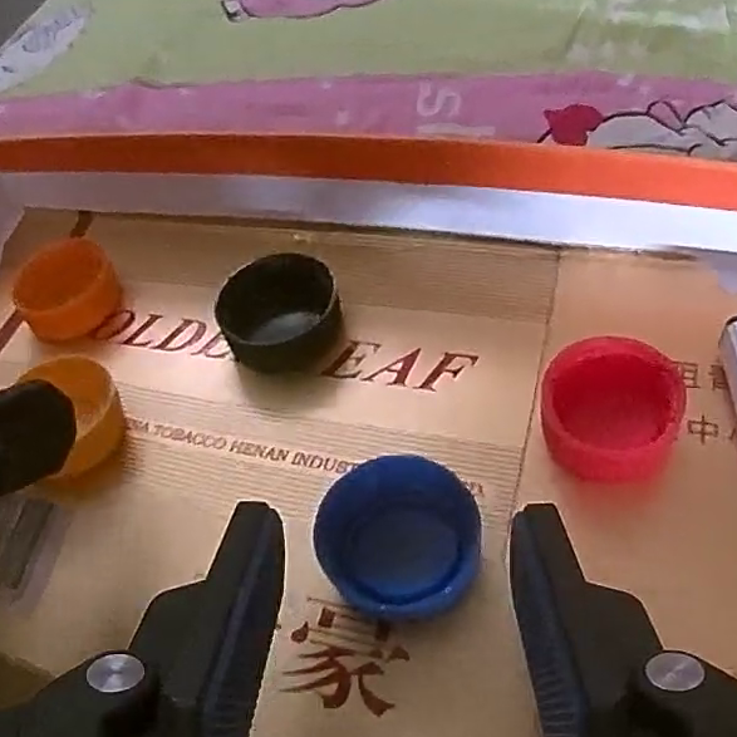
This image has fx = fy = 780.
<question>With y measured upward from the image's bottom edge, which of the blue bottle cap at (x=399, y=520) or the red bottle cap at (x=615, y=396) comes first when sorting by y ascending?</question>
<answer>The blue bottle cap.</answer>
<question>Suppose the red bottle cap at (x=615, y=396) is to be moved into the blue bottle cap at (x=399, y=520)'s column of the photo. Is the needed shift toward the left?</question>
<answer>Yes.</answer>
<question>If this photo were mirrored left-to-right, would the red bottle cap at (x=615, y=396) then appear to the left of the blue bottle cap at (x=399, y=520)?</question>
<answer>Yes.</answer>
